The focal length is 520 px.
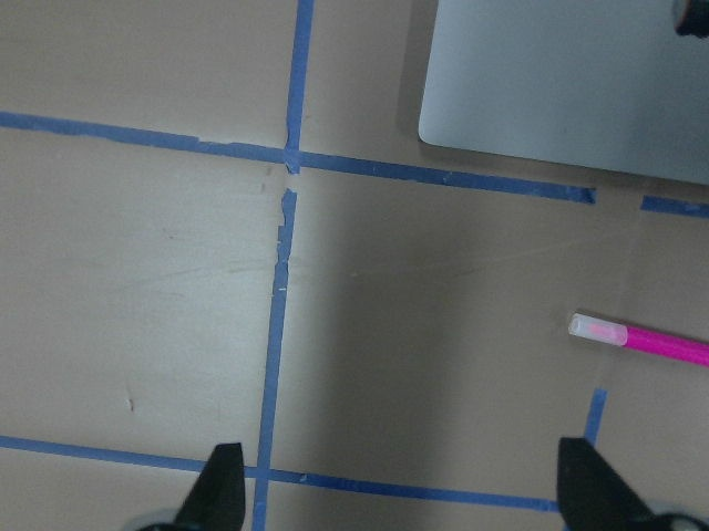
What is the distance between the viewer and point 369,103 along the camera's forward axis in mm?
339

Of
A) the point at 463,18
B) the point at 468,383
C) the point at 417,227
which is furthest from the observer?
the point at 468,383

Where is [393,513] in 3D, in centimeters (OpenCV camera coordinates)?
(2.5, 20.3, 42.0)

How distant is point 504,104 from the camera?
0.332 m

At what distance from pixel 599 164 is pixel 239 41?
24.6cm

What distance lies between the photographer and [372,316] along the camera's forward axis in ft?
1.237

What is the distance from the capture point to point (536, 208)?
354 millimetres

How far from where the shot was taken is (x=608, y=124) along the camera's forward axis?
0.334 m

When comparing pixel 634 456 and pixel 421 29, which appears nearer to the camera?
pixel 421 29

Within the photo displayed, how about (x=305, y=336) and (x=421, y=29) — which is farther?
(x=305, y=336)

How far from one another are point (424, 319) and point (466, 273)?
4.5cm

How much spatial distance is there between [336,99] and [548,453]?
310mm

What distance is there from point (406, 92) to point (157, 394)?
0.286 meters

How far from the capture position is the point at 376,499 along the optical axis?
41.7 centimetres

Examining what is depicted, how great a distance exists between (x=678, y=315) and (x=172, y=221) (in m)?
0.367

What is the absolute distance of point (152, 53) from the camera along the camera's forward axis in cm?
33.2

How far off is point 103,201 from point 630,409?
415 mm

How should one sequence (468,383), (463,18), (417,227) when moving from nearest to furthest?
(463,18) → (417,227) → (468,383)

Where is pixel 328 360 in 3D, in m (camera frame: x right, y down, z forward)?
(-0.026, 0.072, 0.386)

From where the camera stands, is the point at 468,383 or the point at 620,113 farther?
the point at 468,383

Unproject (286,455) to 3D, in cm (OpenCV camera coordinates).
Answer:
(-6.1, 15.0, 40.7)

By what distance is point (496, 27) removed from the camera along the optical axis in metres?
0.320

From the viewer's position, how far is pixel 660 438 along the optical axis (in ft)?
1.312
